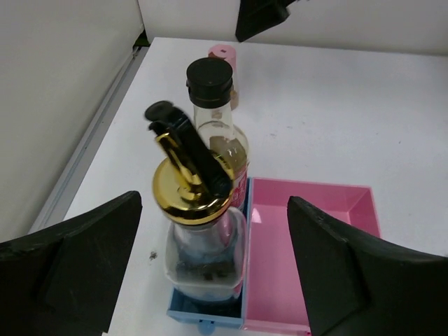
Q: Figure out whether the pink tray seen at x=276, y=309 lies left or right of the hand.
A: Right.
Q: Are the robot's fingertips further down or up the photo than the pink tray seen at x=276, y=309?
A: Up.
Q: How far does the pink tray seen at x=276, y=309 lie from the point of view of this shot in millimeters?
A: 324 mm.
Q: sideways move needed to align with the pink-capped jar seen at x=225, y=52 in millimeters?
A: Right by 5 mm.
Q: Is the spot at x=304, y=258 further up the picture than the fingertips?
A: No.
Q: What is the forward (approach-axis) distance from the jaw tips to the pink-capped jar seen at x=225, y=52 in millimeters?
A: 352 mm.
